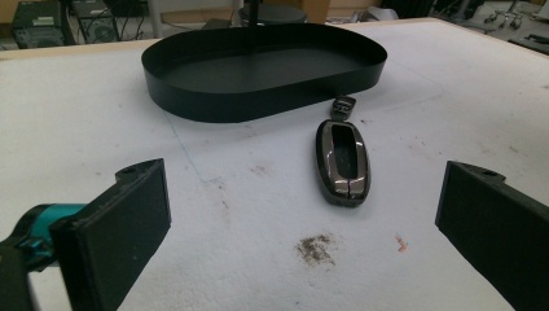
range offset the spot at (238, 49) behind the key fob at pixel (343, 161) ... 6.3 inches
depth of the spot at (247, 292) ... 5.7 inches
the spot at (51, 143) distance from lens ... 8.4 inches
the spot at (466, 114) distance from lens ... 12.5 inches
